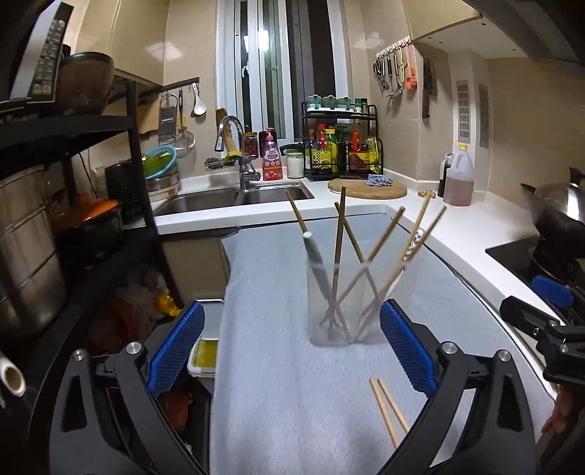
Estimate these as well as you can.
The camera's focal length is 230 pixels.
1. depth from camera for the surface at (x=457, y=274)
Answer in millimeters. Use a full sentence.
The range from the camera to the surface at (x=457, y=274) is 410 millimeters.
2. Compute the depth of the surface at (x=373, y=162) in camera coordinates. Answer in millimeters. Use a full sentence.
The camera is separated from the surface at (x=373, y=162) by 1086 millimeters.
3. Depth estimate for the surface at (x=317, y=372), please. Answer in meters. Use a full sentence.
From the lens, the surface at (x=317, y=372) is about 0.269 meters away.
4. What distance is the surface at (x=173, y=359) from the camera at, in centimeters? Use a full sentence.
The z-distance from the camera to the surface at (x=173, y=359) is 7.3 centimeters.
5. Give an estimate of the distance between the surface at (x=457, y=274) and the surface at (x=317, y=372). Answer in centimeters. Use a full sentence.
The surface at (x=317, y=372) lies at a distance from the surface at (x=457, y=274) of about 38.6 centimeters.
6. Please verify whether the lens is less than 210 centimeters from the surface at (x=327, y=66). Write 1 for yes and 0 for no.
1
